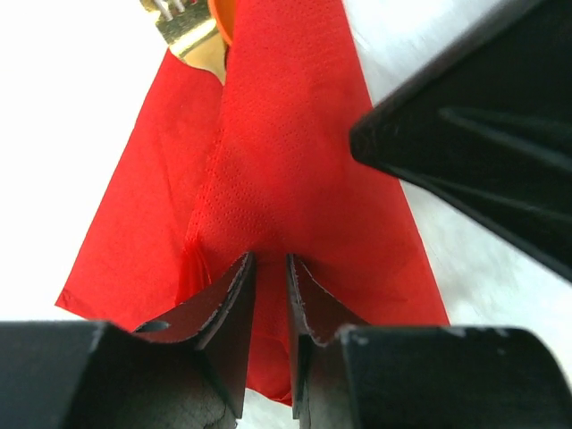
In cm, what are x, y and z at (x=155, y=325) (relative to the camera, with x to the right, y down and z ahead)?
(-2.7, 2.2, 7.3)

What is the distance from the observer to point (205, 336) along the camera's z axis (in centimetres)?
6.5

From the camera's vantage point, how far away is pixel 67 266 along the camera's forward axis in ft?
0.499

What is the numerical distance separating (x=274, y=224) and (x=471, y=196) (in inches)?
3.19

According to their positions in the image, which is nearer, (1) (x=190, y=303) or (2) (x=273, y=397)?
(1) (x=190, y=303)

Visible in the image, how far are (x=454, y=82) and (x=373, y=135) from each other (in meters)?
0.029

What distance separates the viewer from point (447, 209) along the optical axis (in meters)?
0.148

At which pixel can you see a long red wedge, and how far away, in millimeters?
(295,161), 142 millimeters

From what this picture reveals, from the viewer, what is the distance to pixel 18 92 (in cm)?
13.9

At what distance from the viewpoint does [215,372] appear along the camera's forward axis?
0.210 feet

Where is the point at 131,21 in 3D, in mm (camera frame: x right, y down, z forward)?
(-59, -76, 134)

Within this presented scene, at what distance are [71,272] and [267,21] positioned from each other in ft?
0.435

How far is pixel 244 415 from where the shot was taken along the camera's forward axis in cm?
16.6

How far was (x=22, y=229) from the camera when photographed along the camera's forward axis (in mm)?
149

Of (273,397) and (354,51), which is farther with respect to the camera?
(273,397)

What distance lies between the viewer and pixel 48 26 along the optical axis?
0.440ft

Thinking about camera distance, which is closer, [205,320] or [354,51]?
[205,320]

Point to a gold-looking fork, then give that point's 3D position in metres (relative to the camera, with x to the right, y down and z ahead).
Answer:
(183, 27), at (-0.038, -0.073, 0.133)

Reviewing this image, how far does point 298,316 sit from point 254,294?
2.13 inches
